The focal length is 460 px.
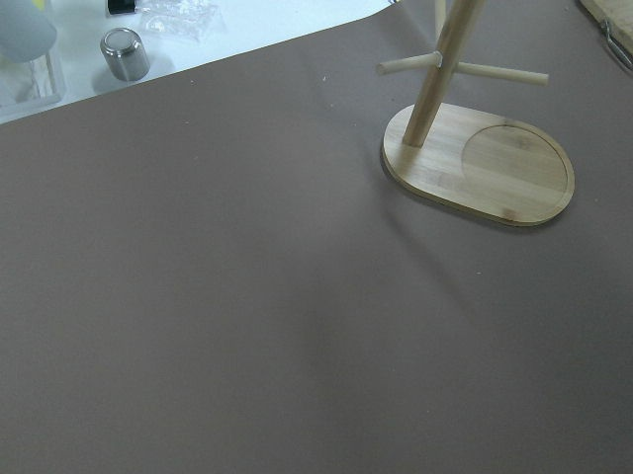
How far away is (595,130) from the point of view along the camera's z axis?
1.829ft

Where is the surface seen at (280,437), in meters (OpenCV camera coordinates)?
(-0.032, 0.172, 0.398)

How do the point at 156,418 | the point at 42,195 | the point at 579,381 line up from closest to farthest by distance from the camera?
1. the point at 156,418
2. the point at 579,381
3. the point at 42,195

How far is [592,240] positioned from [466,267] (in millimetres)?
148

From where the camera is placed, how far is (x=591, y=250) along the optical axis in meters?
0.489

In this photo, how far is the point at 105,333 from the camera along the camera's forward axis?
42.7 centimetres

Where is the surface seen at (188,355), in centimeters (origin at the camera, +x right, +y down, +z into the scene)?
(-11.8, 10.7, 42.3)

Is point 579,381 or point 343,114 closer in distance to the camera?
point 579,381

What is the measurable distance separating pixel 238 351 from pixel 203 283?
76 mm

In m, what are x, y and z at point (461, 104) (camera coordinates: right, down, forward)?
(0.177, -0.166, 0.563)

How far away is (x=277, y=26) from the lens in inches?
29.12

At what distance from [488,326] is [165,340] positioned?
1.011ft

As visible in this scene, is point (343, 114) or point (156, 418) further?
point (343, 114)

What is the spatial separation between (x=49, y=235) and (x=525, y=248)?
19.34 inches

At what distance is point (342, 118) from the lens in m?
0.545

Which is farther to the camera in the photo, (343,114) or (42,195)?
(343,114)

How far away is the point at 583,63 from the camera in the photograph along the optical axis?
603 millimetres

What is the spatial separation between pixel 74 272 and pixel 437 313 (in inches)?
14.09

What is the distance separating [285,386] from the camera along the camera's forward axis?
416 millimetres

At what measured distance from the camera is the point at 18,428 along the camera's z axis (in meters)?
0.390

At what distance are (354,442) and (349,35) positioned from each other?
489 mm

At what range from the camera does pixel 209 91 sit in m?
0.552

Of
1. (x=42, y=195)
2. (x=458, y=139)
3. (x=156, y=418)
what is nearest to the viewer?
(x=156, y=418)
